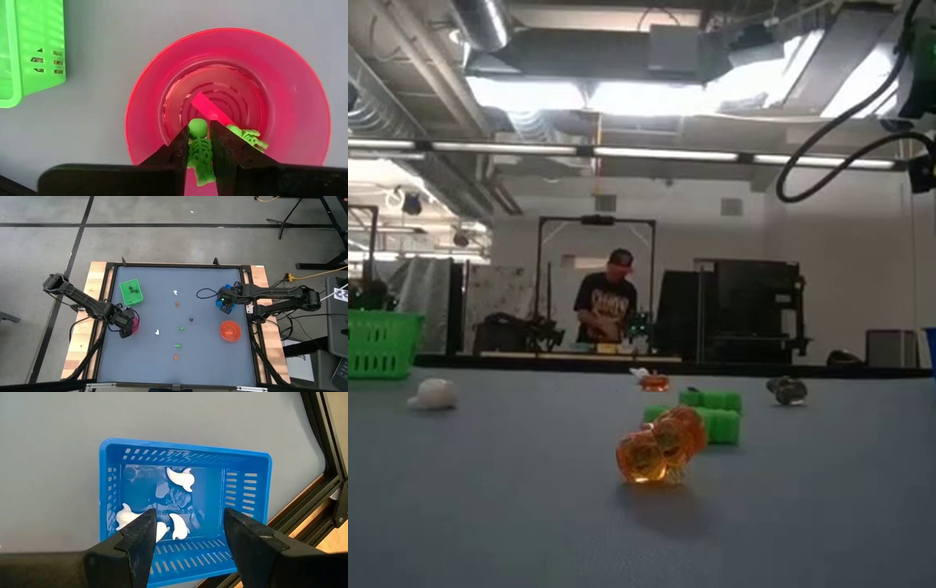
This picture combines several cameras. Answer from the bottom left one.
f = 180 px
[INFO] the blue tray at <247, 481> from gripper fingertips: 11 centimeters.
